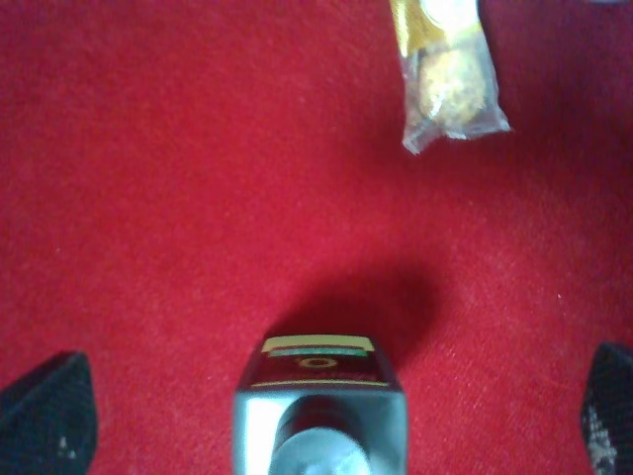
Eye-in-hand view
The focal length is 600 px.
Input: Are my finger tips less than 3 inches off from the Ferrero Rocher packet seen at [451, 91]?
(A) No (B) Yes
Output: A
